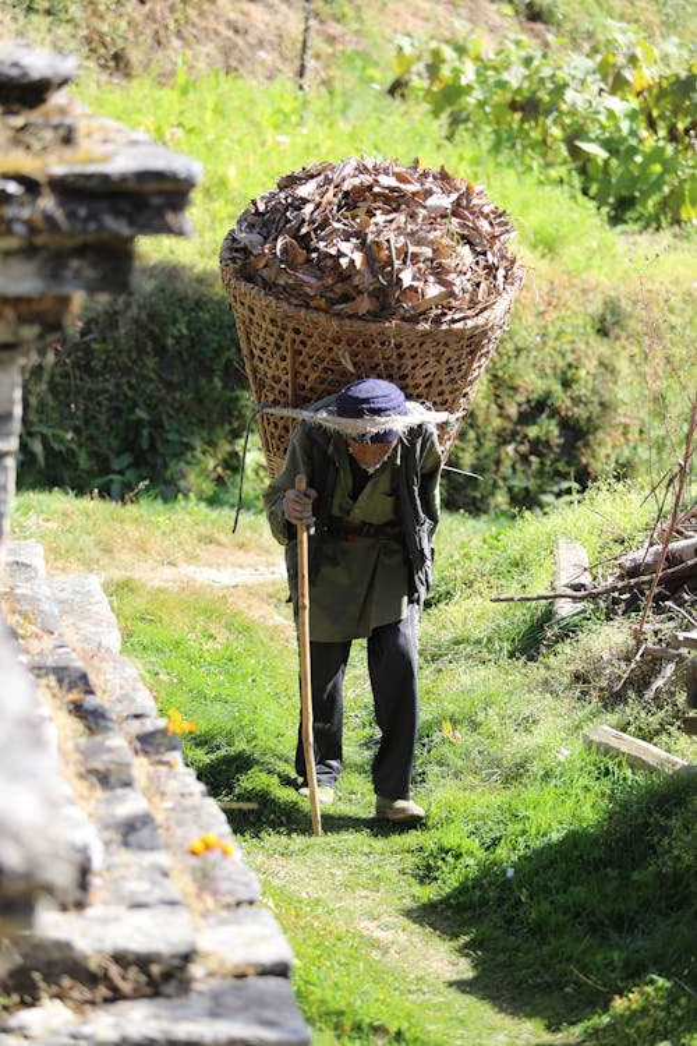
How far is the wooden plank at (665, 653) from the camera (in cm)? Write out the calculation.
Opposite edges: (643, 649), (687, 657)
True size ≈ 19.8 cm
Size in pixels = √((687 − 643)² + (657 − 649)²) = 45 px
Focal length ≈ 2890 px
Distance from the camera = focal length × true size / size in pixels = 2890 × 19.8 / 45 = 1271.6 cm
